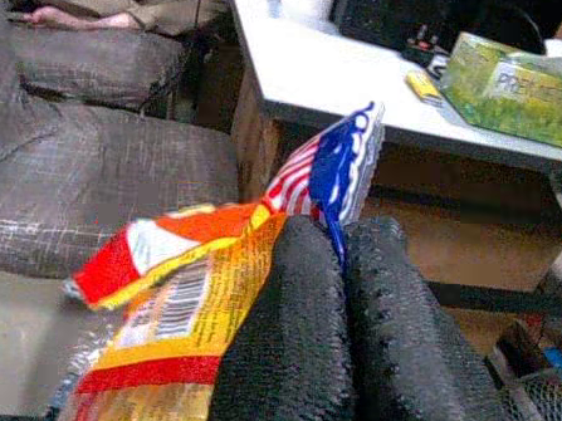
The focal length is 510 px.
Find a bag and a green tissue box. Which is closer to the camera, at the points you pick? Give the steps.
Bag: pixel (167, 353), depth ≈ 12.3 cm
Green tissue box: pixel (539, 91), depth ≈ 49.9 cm
Depths: 12.3 < 49.9
Answer: bag
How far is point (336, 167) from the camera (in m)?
0.107
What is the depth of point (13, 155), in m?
0.756
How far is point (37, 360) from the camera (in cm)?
96.5
